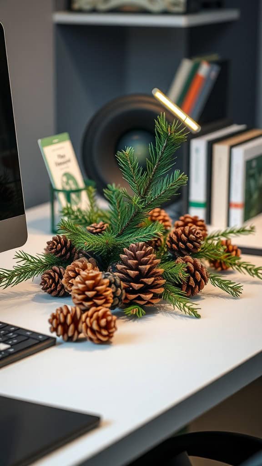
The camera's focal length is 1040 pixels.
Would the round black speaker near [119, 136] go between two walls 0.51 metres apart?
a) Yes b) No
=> a
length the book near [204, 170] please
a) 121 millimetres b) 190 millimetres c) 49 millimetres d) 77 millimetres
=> b
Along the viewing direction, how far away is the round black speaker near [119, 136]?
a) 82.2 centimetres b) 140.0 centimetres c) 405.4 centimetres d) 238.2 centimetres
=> d
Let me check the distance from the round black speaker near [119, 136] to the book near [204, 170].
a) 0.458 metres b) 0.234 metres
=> b
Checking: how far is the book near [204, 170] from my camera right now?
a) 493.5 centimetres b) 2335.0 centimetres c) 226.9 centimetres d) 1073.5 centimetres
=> c
